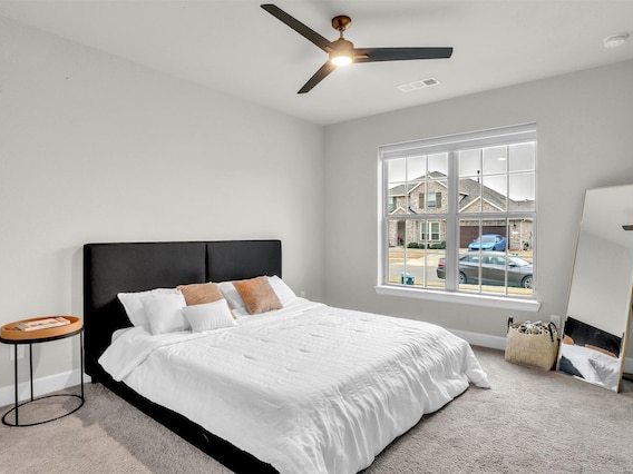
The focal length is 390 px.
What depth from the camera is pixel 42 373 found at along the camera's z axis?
2.94m

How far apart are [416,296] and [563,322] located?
1491 mm

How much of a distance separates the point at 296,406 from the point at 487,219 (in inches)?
128

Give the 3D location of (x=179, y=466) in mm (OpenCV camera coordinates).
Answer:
(-723, 1221, 2056)

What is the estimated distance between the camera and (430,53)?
249cm

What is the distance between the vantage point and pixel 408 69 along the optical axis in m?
3.49

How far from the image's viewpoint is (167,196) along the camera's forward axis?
12.0 ft

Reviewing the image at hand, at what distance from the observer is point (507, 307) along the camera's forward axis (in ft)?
12.8

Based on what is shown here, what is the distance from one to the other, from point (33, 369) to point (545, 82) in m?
5.02

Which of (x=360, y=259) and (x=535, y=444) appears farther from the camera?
(x=360, y=259)

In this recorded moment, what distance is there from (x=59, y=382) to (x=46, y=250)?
103cm

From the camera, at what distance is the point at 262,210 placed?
14.9ft

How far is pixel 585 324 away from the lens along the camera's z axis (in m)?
3.23

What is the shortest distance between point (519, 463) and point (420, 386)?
656mm

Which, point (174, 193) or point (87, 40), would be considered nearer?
point (87, 40)

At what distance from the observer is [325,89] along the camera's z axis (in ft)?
13.1

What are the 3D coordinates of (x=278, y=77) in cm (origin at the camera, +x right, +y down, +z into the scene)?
(-36, -152, 368)

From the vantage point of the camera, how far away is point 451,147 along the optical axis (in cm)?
438

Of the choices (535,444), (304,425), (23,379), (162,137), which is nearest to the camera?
(304,425)

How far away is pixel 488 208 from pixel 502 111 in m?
1.01

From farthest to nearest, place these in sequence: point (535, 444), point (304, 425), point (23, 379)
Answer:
point (23, 379)
point (535, 444)
point (304, 425)

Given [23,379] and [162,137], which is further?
[162,137]

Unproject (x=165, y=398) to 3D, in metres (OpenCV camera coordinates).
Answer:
(-0.90, 0.97, 2.32)
